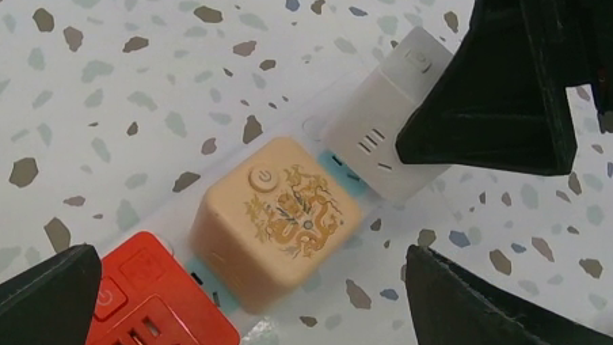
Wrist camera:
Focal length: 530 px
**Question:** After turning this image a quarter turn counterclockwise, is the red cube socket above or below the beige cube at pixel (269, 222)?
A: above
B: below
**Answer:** B

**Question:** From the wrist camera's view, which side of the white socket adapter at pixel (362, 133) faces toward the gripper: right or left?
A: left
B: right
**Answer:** A

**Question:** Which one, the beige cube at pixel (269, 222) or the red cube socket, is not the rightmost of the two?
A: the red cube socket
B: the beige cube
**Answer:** A

